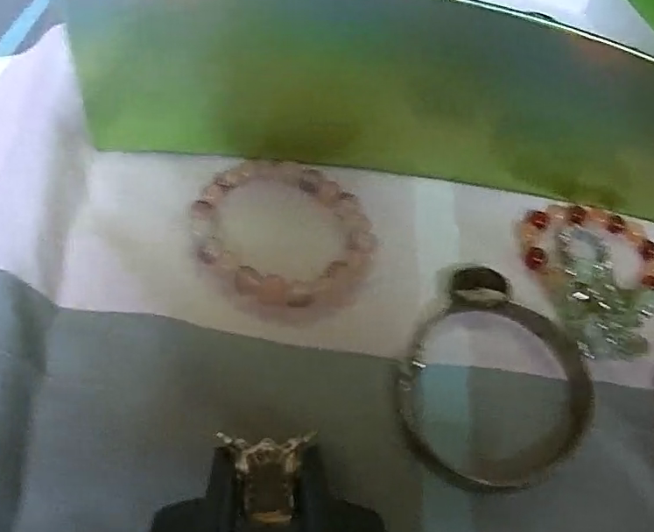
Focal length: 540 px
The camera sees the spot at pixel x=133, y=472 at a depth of 0.118 m.
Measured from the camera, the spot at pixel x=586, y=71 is 0.148 m away.
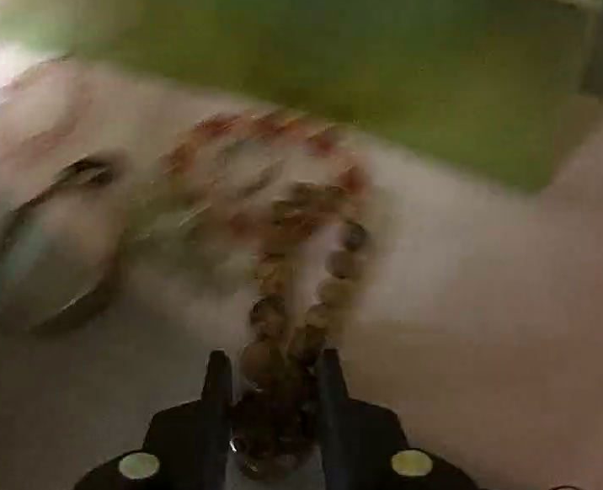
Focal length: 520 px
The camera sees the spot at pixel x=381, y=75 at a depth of 0.133 m.
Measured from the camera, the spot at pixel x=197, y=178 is 0.168 m away.
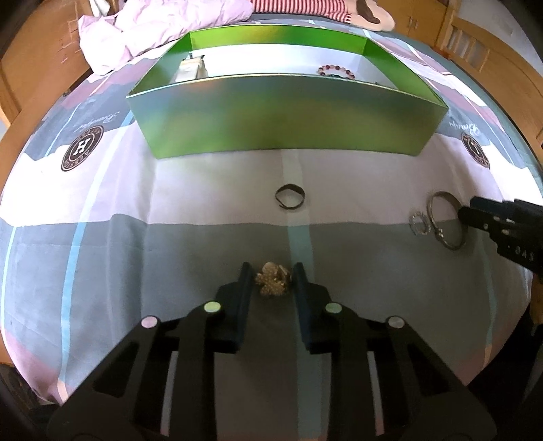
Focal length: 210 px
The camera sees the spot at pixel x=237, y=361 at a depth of 0.099 m.
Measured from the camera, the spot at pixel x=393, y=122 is 0.145 m away.
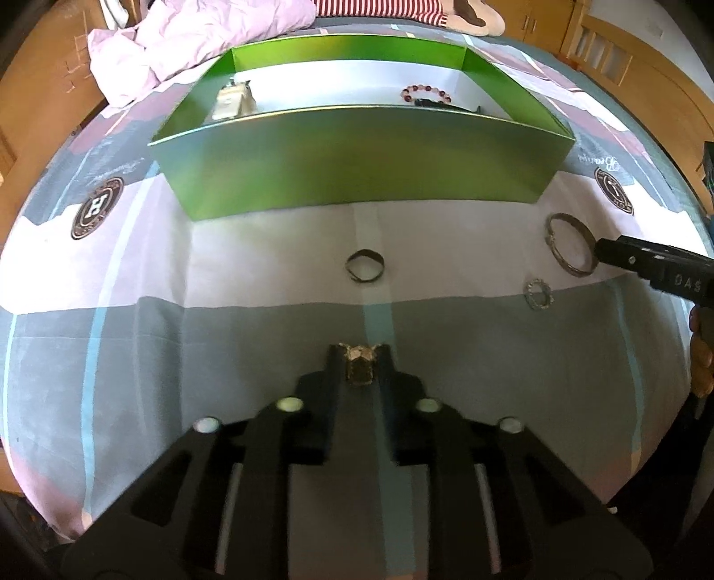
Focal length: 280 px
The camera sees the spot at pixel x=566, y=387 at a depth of 0.123 m.
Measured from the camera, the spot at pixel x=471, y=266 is 0.158 m away.
